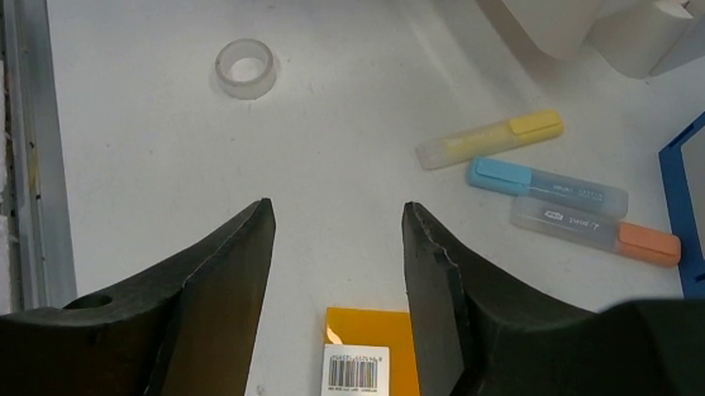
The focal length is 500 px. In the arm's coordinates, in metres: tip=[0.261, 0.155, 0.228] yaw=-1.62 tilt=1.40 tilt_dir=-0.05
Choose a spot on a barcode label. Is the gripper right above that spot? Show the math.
Barcode label: pixel (348, 372)
Where the gripper would land: (344, 334)
Error right in the image ~ 0.003 m
Error up in the image ~ -0.024 m
Image right, in the arm's axes = (cos(yaw), sin(yaw)) = (cos(-1.62), sin(-1.62)) = (-0.049, -0.999)
Image up, in the arm's axes = (-sin(yaw), cos(yaw)) = (0.999, -0.049)
Move = error right * image right + error up * image up = 0.003 * (-0.049, -0.999) + (-0.024) * (0.999, -0.049) = (-0.024, -0.002) m
Goal = tip + move = (0.261, 0.155) + (-0.024, -0.002) = (0.237, 0.153) m
Distance to move = sqrt((-0.024)**2 + (-0.002)**2) = 0.024 m
Lined up (within 0.02 m)? 0.024 >= 0.02, so no
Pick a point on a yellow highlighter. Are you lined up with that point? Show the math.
Yellow highlighter: pixel (528, 129)
Where the gripper would land: (344, 334)
Error right in the image ~ 0.142 m
Error up in the image ~ 0.151 m
Image right, in the arm's axes = (cos(yaw), sin(yaw)) = (cos(-1.62), sin(-1.62)) = (-0.049, -0.999)
Image up, in the arm's axes = (-sin(yaw), cos(yaw)) = (0.999, -0.049)
Move = error right * image right + error up * image up = 0.142 * (-0.049, -0.999) + 0.151 * (0.999, -0.049) = (0.144, -0.149) m
Goal = tip + move = (0.261, 0.155) + (0.144, -0.149) = (0.405, 0.006) m
Distance to move = sqrt(0.144**2 + (-0.149)**2) = 0.207 m
Lined up (within 0.02 m)? 0.207 >= 0.02, so no
